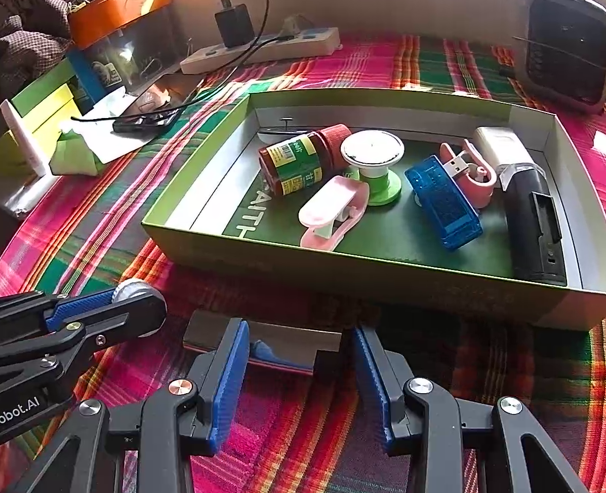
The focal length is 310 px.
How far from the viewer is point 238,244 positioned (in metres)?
0.134

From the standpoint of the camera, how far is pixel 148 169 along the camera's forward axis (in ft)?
0.859

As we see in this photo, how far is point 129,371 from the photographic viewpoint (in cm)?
13.9

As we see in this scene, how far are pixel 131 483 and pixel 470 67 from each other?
0.480m

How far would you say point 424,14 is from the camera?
35.8cm

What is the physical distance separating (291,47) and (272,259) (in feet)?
1.191

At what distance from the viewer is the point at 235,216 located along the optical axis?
0.191 m

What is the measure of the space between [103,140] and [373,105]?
0.877 ft

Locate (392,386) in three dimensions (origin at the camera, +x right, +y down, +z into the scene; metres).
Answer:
(0.025, 0.038, 0.077)

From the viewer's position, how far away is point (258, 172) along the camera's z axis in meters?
0.215

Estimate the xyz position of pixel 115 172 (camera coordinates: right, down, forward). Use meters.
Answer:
(-0.197, -0.079, 0.279)

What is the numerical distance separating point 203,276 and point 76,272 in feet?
0.408

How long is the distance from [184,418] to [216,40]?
2.201ft

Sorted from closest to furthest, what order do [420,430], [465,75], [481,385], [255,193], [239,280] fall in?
[420,430], [481,385], [239,280], [255,193], [465,75]

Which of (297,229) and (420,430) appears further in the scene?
(297,229)

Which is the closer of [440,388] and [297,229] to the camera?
[440,388]

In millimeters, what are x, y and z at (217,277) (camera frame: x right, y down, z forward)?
(-47, 17, 166)

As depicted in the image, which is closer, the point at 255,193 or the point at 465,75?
the point at 255,193

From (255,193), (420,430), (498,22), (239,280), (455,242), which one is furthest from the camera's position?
(498,22)

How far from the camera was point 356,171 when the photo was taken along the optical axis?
0.633ft

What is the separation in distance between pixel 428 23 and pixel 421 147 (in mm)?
345

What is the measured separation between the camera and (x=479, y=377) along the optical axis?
4.26 inches

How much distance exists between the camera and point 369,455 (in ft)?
0.328
